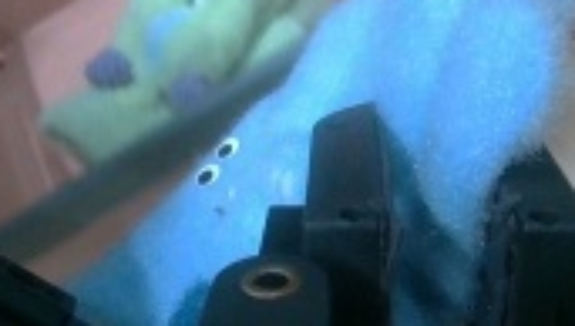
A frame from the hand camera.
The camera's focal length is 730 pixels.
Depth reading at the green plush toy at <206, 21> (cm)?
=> 26.3 centimeters.
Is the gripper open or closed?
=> At least partly open
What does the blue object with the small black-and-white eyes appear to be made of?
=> Soft, fluffy fabric
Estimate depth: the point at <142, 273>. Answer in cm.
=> 13.9 centimeters.
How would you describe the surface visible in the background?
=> The background surface is a plain, pinkish-brown colour.
